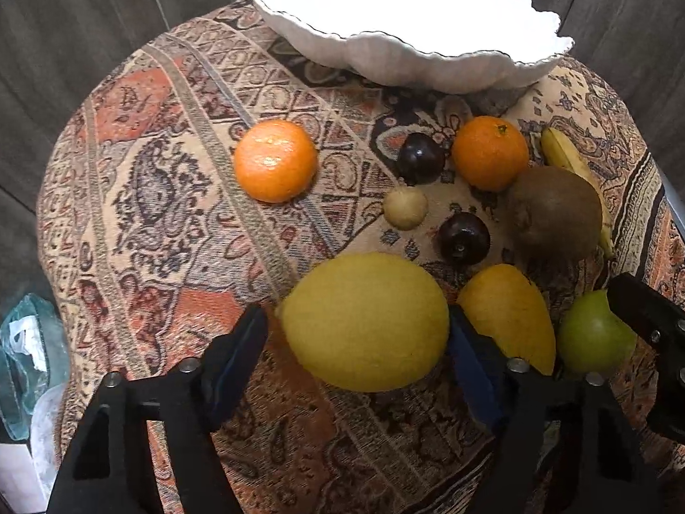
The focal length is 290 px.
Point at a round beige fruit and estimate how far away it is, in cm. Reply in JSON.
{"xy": [406, 207], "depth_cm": 14.1}
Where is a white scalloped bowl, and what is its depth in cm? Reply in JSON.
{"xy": [450, 67], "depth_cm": 13.7}
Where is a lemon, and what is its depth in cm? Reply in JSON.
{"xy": [366, 320], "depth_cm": 8.7}
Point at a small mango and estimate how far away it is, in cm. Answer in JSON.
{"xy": [509, 315], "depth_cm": 10.0}
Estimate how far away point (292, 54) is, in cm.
22.0
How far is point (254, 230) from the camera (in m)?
0.15
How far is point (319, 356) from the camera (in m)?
0.09
